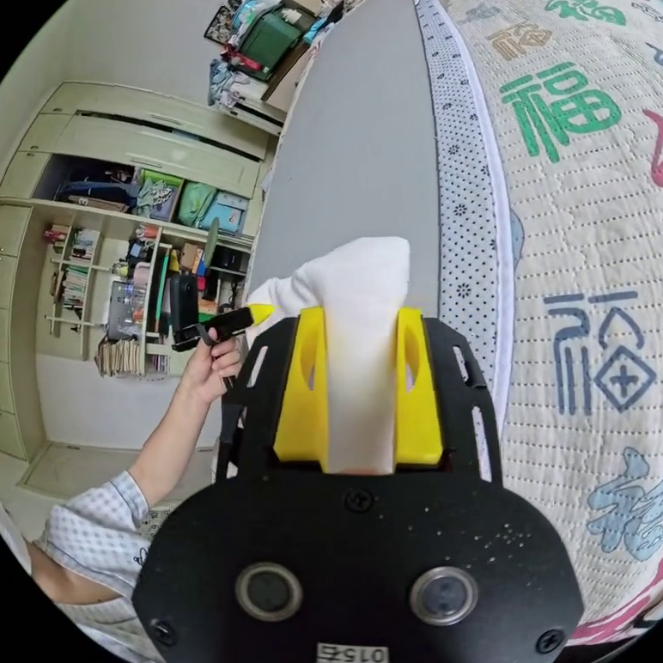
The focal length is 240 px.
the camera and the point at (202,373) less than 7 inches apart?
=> No.
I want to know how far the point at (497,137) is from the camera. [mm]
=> Around 136 millimetres.
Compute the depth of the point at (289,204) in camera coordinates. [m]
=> Around 0.456 metres.
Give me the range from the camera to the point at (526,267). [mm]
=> Around 129 millimetres.
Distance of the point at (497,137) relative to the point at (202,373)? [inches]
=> Around 18.4 inches.
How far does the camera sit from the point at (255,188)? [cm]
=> Around 218.2 centimetres.
